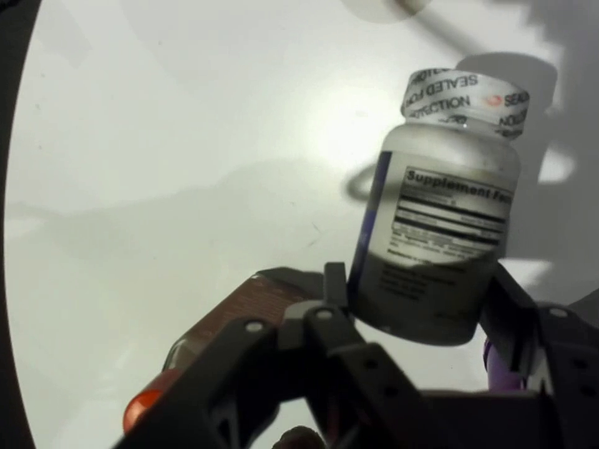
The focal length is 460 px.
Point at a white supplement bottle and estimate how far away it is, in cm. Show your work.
Pixel: (435, 226)
Edges: (408, 338), (472, 73)
Size in the image = sqrt((472 - 408)^2 + (338 - 73)^2) = 273 px
Physical size: about 8.3 cm
Distance = focal length * physical size / size in the image = 460 * 8.3 / 273 = 14.0 cm
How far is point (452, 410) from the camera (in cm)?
9.0
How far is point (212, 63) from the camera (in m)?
0.23
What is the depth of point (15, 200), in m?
0.30
